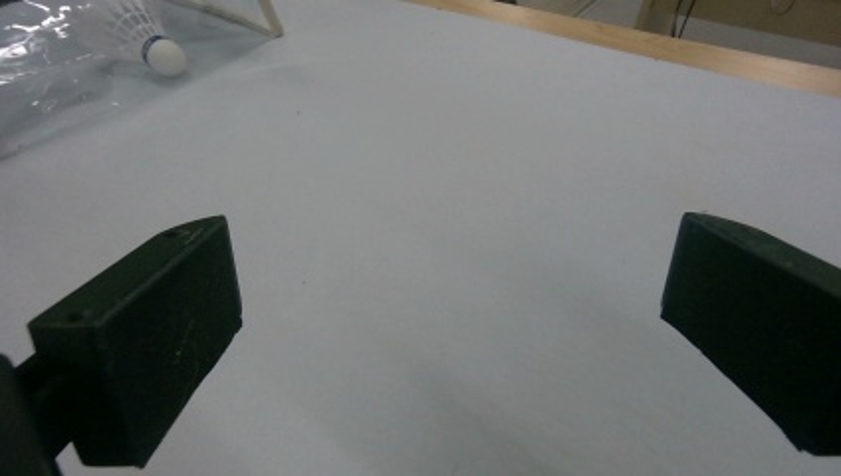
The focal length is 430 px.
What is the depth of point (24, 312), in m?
0.194
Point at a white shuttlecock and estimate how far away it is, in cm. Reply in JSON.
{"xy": [118, 26], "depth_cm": 32.5}
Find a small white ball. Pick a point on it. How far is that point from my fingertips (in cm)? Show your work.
Where the fingertips would meet: pixel (453, 262), depth: about 11.2 cm
Small white ball: pixel (165, 54), depth: about 32.1 cm
Forward = object depth - fingertip depth = 32.1 - 11.2 = 20.9 cm
Right of the fingertips: about -19.9 cm
Down from the fingertips: about -14.4 cm
Total distance = sqrt(forward^2 + right^2 + down^2) = sqrt(20.9^2 + (-19.9)^2 + (-14.4)^2) = 32.3 cm
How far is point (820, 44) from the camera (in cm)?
111.7
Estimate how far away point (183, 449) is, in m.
0.152
